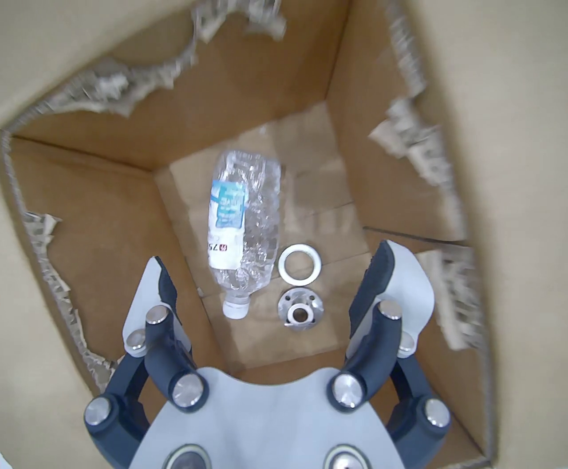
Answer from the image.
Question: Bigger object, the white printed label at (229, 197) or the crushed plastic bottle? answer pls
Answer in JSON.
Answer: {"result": "crushed plastic bottle"}

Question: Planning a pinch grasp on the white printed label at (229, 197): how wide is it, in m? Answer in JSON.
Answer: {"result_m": 0.035}

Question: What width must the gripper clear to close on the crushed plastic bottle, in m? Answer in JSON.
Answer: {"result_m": 0.078}

